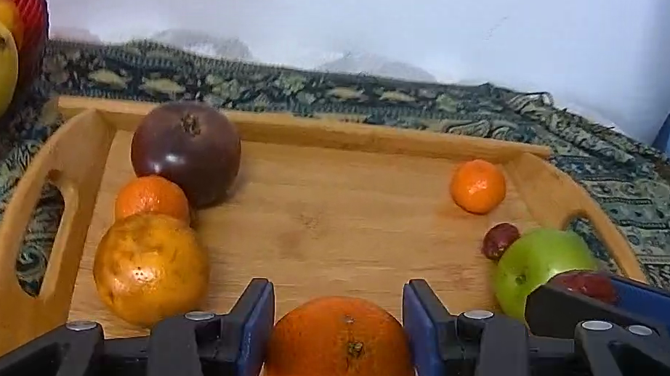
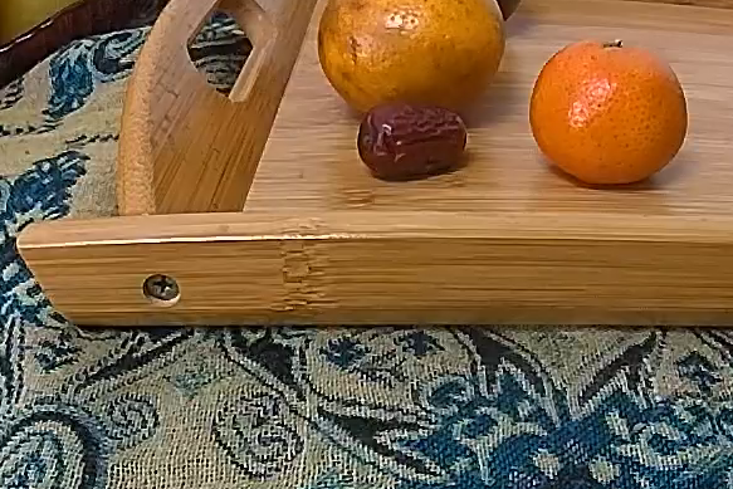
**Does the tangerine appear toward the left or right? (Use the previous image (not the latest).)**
right

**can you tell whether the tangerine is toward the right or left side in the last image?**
right

